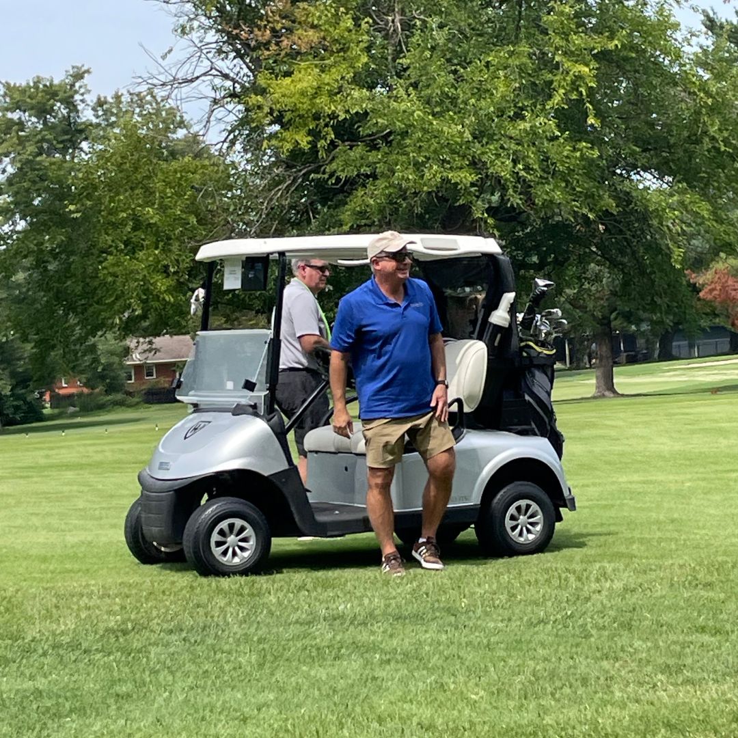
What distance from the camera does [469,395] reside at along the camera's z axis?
8188mm

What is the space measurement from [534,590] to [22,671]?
2.60 m

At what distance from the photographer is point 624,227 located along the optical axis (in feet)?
106

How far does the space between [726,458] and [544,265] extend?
1972 cm

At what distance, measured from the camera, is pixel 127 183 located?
32938 mm

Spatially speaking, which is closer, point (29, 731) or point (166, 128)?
point (29, 731)

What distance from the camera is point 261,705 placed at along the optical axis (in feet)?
15.3

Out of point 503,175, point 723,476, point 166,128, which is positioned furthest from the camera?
point 166,128

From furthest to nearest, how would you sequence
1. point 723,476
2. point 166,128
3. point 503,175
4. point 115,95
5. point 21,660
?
point 115,95
point 166,128
point 503,175
point 723,476
point 21,660

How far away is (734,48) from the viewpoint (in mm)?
36250

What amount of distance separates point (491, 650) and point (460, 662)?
24cm

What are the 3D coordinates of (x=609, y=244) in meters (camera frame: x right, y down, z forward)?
(6.05, -3.14, 33.78)

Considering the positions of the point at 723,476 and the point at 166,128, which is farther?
the point at 166,128

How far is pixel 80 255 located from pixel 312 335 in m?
27.3

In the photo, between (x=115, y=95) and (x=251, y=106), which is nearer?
(x=251, y=106)

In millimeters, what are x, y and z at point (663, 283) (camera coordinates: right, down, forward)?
(7381, -2147, 33562)

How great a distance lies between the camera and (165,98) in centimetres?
3209

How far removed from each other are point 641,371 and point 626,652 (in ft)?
222

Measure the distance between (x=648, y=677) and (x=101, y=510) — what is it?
8.48 metres

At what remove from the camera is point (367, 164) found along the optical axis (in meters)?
28.5

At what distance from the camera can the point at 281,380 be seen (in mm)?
8492

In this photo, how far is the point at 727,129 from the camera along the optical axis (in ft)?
102

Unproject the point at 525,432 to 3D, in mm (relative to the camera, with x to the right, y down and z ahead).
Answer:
(1025, 415, 8805)
